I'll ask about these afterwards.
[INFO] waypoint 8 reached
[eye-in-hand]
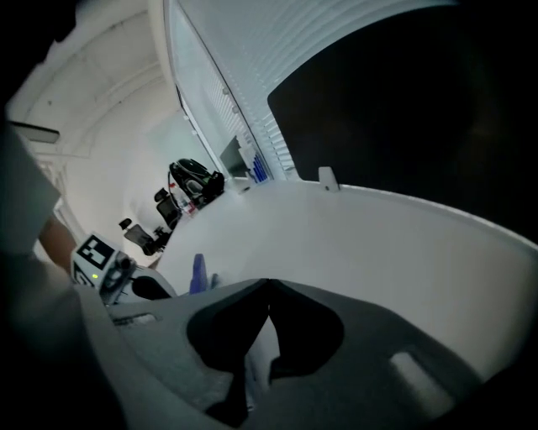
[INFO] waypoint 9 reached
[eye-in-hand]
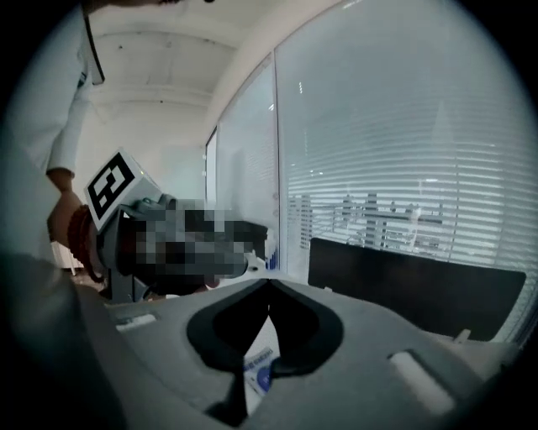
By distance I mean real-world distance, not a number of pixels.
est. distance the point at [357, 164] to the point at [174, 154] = 2635 mm
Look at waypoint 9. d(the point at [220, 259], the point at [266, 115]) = 859 mm
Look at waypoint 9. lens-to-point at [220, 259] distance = 109 mm
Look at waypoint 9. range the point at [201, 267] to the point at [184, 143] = 2712 mm
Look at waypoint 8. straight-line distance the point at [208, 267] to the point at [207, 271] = 6 mm
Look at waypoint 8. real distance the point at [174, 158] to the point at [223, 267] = 2467 mm
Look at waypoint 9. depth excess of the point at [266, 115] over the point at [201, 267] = 567 mm
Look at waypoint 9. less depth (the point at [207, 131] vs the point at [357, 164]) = The point at [357, 164]
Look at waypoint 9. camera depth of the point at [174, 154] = 1835 mm
